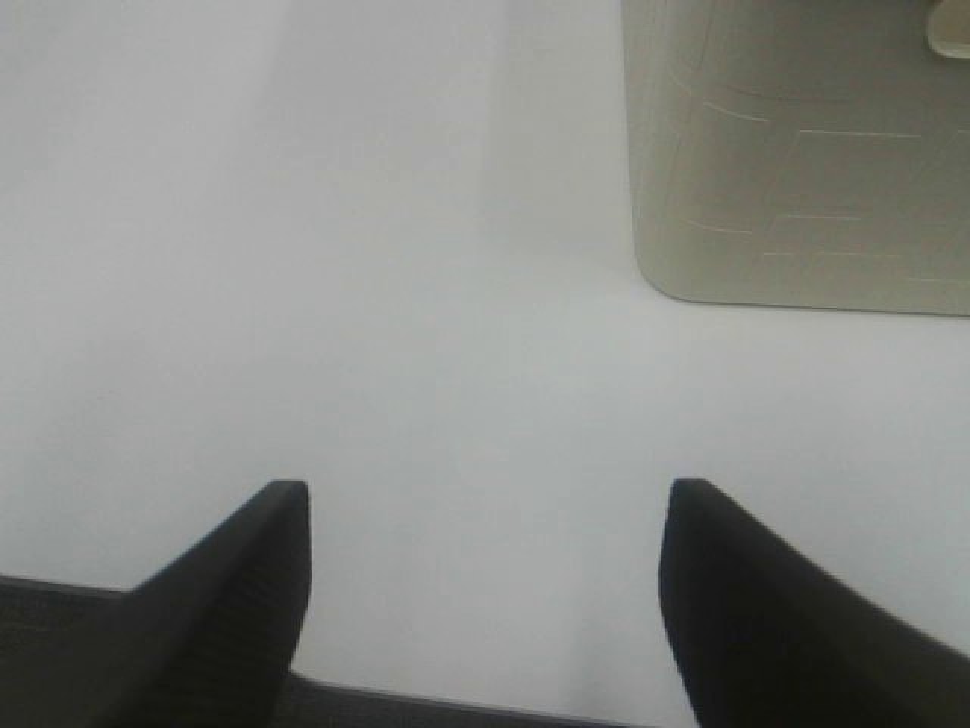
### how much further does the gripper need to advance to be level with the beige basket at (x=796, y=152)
212 millimetres

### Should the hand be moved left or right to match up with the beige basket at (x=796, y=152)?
right

